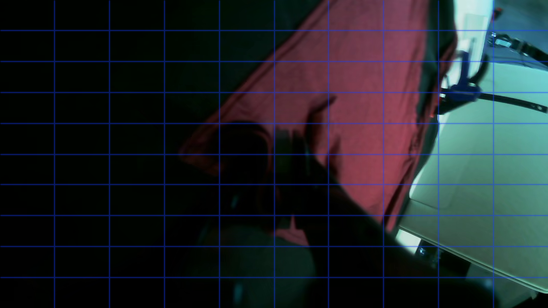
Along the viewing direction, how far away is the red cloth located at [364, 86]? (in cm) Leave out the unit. 30
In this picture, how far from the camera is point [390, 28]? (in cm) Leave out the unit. 30
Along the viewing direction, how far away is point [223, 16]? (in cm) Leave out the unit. 14
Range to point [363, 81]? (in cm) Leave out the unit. 29
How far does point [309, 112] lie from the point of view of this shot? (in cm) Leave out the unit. 23
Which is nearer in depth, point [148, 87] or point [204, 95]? point [148, 87]
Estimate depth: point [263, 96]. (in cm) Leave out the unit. 18
